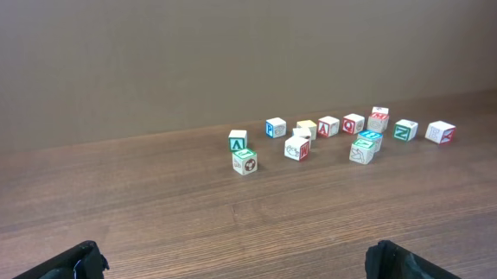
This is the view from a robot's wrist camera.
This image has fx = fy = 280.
Question: How far forward of the tool tip is the pale wooden alphabet-cube tower located at column 245, row 156, along the tool axis?
Options: 23.2 cm | 16.5 cm | 45.9 cm | 32.6 cm
Answer: 32.6 cm

Question: The pale wooden alphabet-cube tower located at column 245, row 156 sideways from the fingers: how far?
Answer: Right: 0.8 cm.

